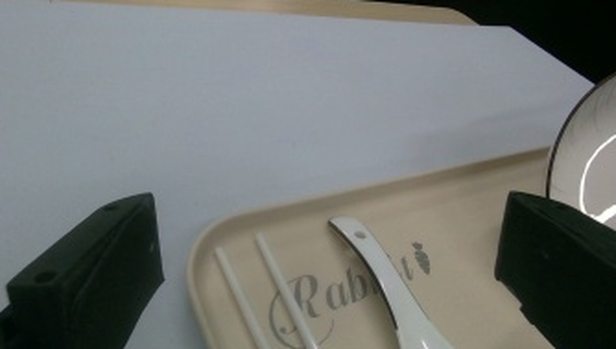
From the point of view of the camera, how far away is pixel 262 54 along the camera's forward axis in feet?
1.105

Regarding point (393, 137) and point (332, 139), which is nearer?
point (332, 139)

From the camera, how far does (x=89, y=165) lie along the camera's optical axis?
20.1 cm

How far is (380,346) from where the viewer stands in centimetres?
17.5

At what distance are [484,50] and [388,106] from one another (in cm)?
25.2

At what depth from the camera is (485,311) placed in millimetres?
208

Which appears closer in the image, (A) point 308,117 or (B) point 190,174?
(B) point 190,174

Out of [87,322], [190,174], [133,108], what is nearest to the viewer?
[87,322]

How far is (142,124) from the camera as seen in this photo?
0.234 meters

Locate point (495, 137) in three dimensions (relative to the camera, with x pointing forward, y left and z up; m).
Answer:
(0.355, -0.162, 0.032)

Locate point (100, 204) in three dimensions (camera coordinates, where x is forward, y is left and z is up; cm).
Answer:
(18.6, 9.9, -1.4)

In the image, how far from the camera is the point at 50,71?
24.2 centimetres

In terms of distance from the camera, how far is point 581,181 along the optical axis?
0.230 metres

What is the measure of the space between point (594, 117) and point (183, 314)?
0.783 ft

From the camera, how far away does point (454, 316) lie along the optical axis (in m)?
0.199

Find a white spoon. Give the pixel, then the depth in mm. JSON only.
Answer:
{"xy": [415, 344], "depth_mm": 170}

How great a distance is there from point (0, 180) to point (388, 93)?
0.285m

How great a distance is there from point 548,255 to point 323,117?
22.6 centimetres
